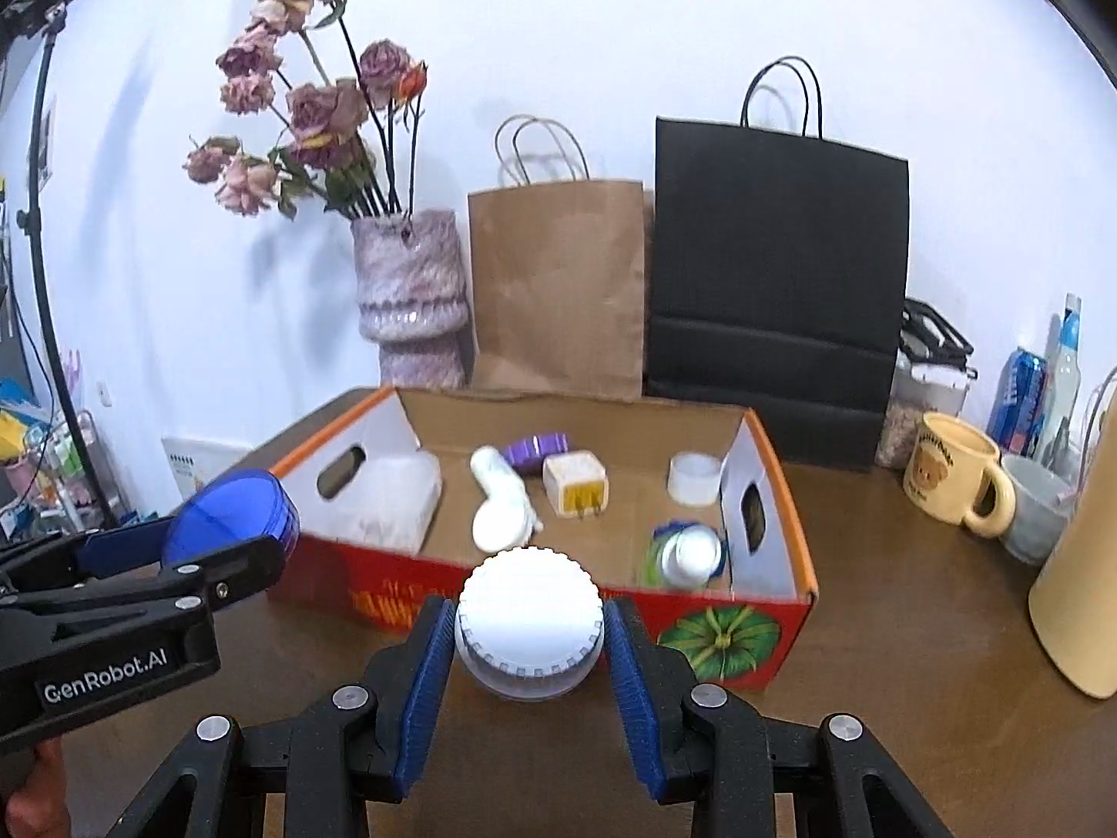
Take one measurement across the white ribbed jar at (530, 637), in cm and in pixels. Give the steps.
Real span: about 4.0 cm
Edge pixels: (530, 546), (530, 701)
Span in pixels = 701 - 546 = 155 px
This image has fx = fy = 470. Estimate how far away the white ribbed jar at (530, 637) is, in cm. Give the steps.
Depth = focal length * real span / span in pixels = 470 * 4.0 / 155 = 12.1 cm
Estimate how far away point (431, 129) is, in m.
0.467
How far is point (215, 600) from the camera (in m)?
0.123
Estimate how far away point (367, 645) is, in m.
0.252
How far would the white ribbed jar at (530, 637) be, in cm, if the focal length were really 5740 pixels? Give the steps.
Depth = focal length * real span / span in pixels = 5740 * 4.0 / 155 = 148.1 cm
